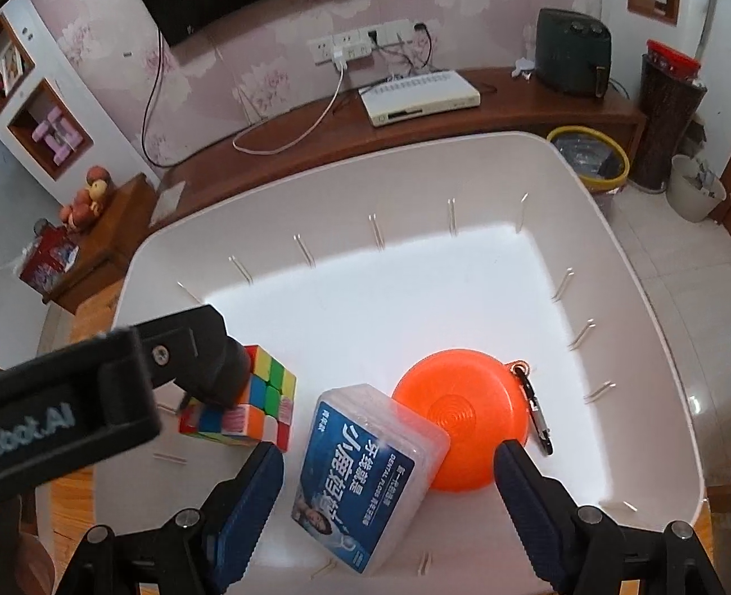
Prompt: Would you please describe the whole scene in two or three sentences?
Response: A black gripper is held over a large white plastic tub containing a colourful puzzle cube, a clear box with a blue dental floss label, a round orange object and a slim black pen-like item. Behind the tub is a room with a long brown wooden bench against a pale floral wall, with a white electronic box and a dark green appliance on it. Waste bins stand on the tiled floor to the right.

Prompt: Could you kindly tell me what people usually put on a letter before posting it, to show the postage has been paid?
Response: A postage stamp

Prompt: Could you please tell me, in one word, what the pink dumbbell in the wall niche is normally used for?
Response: Exercise

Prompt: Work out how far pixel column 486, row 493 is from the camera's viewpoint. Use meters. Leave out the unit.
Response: 0.166

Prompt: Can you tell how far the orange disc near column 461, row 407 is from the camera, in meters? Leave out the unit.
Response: 0.157

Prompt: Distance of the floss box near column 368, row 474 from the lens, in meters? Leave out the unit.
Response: 0.132

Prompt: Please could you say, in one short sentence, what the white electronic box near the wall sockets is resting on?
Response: It is resting on the long brown wooden bench.

